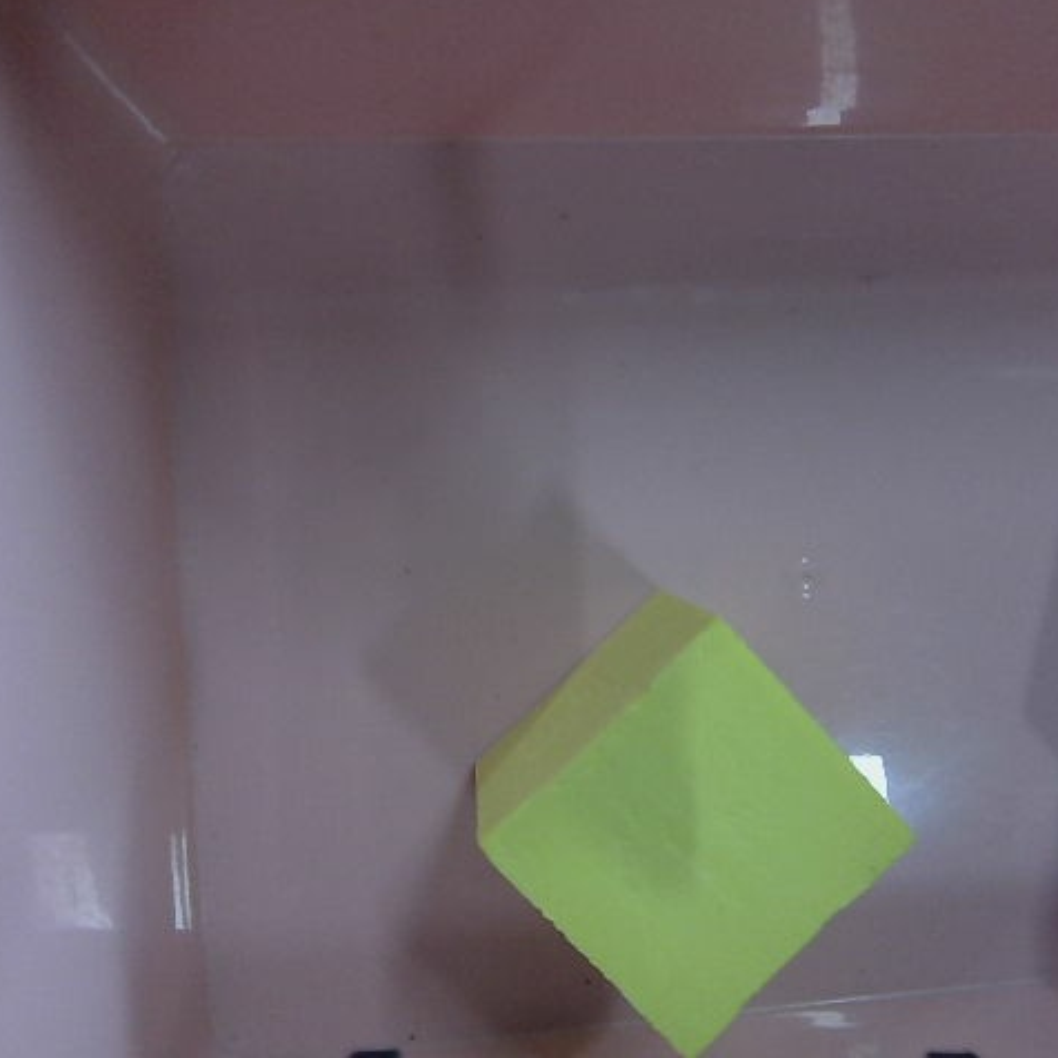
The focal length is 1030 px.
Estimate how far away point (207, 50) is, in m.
0.199
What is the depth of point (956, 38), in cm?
21.2
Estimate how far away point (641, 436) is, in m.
0.256
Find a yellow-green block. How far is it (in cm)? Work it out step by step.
Pixel: (670, 807)
Opposite edges: (562, 932), (798, 702)
Size in the image = √((798 - 562)² + (932 - 702)²) = 330 px
True size ≈ 6.2 cm
Depth = focal length · true size / size in the image = 1030 · 6.2 / 330 = 19.4 cm
